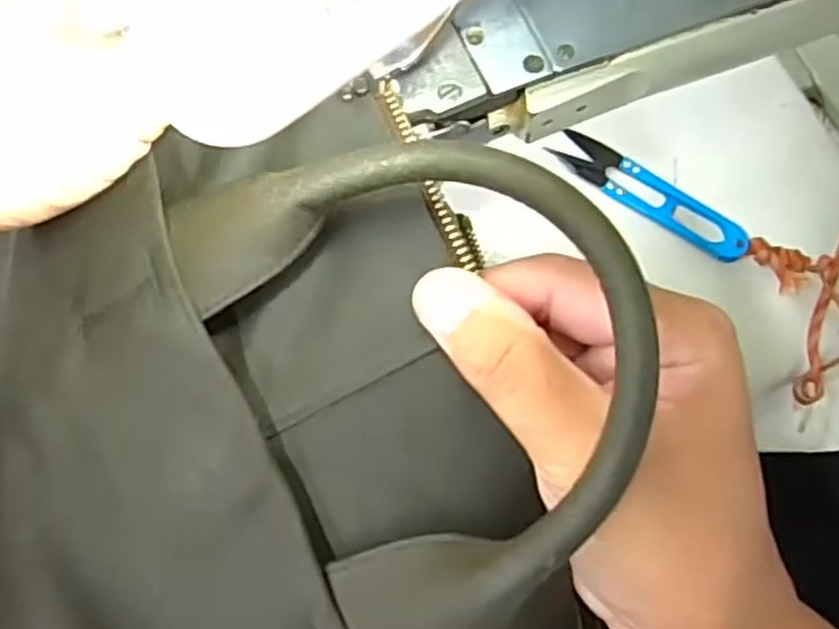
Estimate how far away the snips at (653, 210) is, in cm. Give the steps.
Edge pixels: (552, 149), (741, 259)
True size ≈ 10.3 cm
Apparent size = √((741 - 552)² + (259 - 149)²) = 219 px
Focal length ≈ 770 px
Distance = focal length × true size / apparent size = 770 × 10.3 / 219 = 36.2 cm
